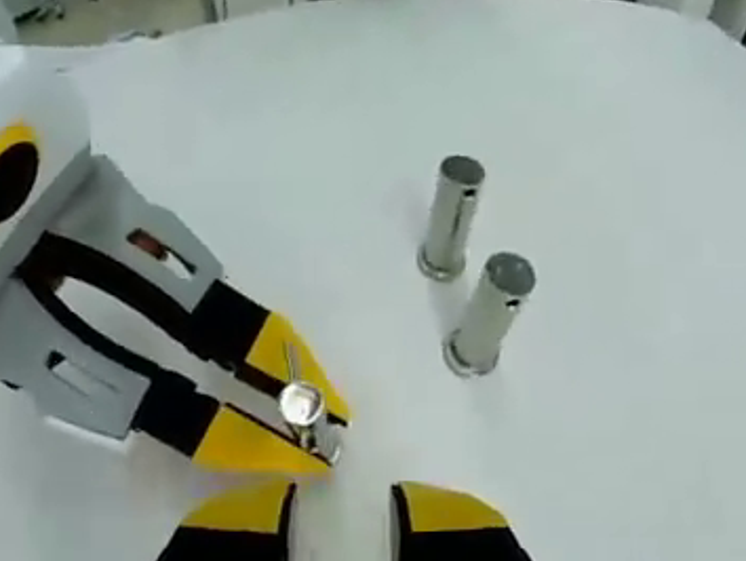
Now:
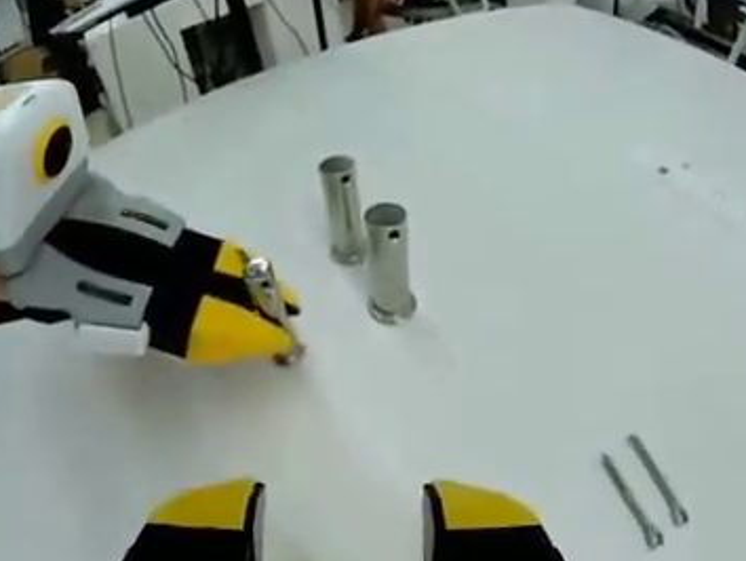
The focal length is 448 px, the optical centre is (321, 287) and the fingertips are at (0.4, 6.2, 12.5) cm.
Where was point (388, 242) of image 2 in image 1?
[503, 308]
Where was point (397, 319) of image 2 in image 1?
[472, 373]
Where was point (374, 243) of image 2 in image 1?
[483, 295]
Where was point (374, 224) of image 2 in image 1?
[495, 282]
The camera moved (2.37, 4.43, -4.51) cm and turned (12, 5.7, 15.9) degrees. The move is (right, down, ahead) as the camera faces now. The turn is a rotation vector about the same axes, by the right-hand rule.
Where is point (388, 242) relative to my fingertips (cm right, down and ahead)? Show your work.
In image 1: (503, 308)
Lens distortion: small
Without the rotation = (503, 308) rotated by (-12, -5.7, -15.9) degrees = (468, 356)
Disparity in y = 356 - 242 = 114 px
Pixels from centre = 356 - 287 = 69 px
Depth = (focal length * move down - pixels from centre * move ahead) / disparity = (448 * 4.43 - 69 * (-4.51)) / 114 = (1984.64 - (-311.19)) / 114 = 2295.83 / 114 = 20.1 cm
Right of the camera = (x - centre x) * depth / focal length = (388 - 321) * 20.1 / 448 = 3.0 cm
Down from the camera = (y - centre y) * depth / focal length = (242 - 287) * 20.1 / 448 = -2.0 cm
Offset = (right, down, depth) - fingertips = (3.0, -2.0, 20.1) - (0.4, 6.2, 12.5) = (2.6, -8.2, 7.6) cm
Would the fingertips close on that exact spot? no
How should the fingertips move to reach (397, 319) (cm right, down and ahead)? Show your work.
In image 1: (472, 373)
Lens distortion: small
Without the rotation = (472, 373) rotated by (-12, -5.7, -15.9) degrees = (462, 429)
Disparity in y = 429 - 319 = 110 px
Pixels from centre = 429 - 287 = 142 px
Depth = (focal length * move down - pixels from centre * move ahead) / disparity = (448 * 4.43 - 142 * (-4.51)) / 110 = (1984.64 - (-640.42)) / 110 = 2625.06 / 110 = 23.9 cm
Right of the camera = (x - centre x) * depth / focal length = (397 - 321) * 23.9 / 448 = 4.1 cm
Down from the camera = (y - centre y) * depth / focal length = (319 - 287) * 23.9 / 448 = 1.7 cm
Offset = (right, down, depth) - fingertips = (4.1, 1.7, 23.9) - (0.4, 6.2, 12.5) = (3.7, -4.5, 11.4) cm
Would the fingertips close on that exact spot? no
